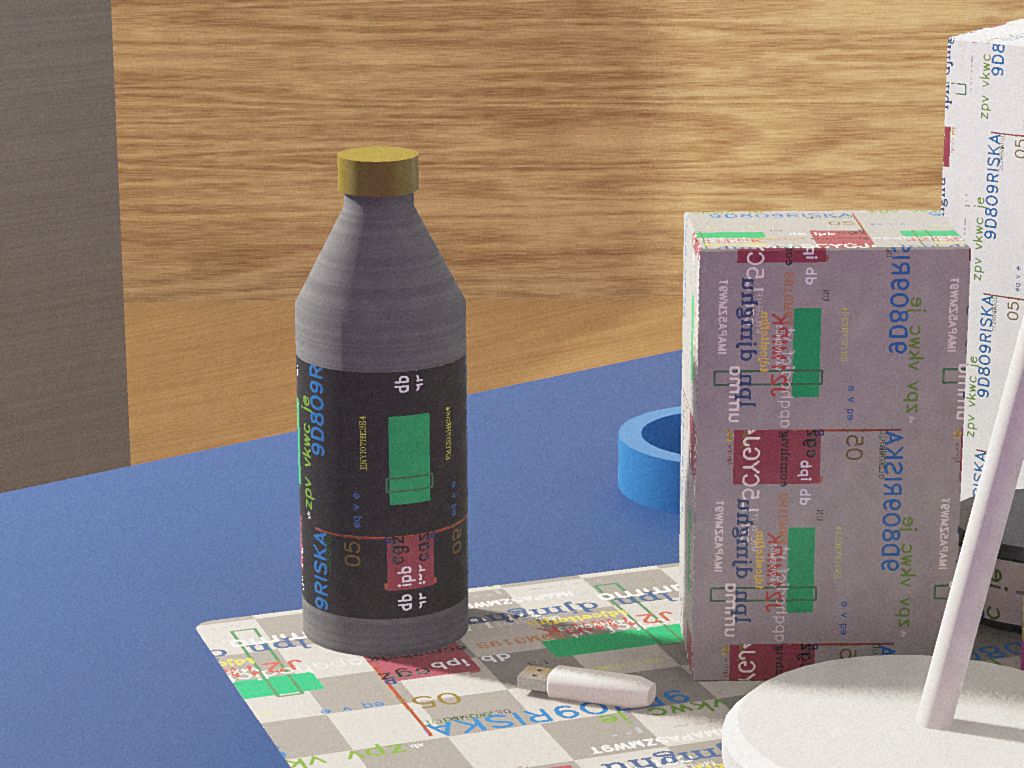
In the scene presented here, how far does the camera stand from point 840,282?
96.5cm

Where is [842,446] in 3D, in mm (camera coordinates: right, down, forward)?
(119, 22, 981)

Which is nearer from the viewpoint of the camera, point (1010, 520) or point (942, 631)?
point (942, 631)

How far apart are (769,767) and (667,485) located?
1.032 ft

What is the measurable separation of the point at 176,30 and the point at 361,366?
11.319ft

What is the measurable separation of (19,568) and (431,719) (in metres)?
0.239

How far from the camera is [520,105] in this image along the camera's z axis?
4.422m

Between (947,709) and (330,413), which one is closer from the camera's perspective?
(947,709)

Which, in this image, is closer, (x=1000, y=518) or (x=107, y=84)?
(x=1000, y=518)

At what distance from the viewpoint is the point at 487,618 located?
3.509 feet

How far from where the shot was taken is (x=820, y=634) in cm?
100.1

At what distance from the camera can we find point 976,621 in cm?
90.9

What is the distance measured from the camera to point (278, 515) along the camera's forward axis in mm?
1194

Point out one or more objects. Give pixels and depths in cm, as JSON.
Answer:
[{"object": "bottle", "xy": [382, 423], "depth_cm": 100.6}]

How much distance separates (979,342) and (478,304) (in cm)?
333.4

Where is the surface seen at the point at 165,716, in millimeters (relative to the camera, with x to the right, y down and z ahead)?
(-124, 119, 976)

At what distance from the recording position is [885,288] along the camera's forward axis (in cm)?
96.6

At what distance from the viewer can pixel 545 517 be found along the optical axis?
119.0 cm
